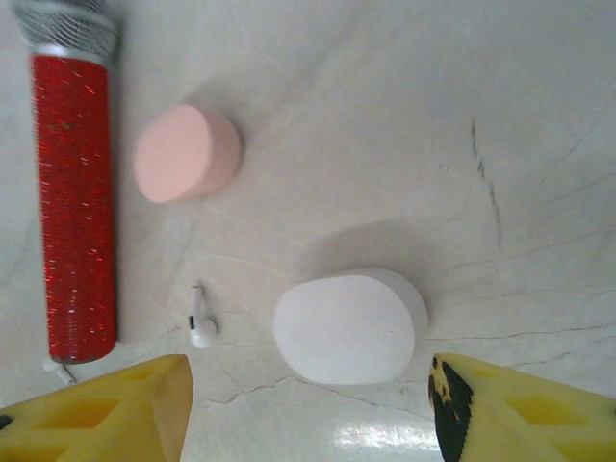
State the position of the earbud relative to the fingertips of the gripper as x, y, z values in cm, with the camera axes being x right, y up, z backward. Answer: (-5.7, -1.4, -11.0)
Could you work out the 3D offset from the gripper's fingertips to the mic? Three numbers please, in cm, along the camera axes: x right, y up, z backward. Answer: (-13.8, 5.8, -12.9)
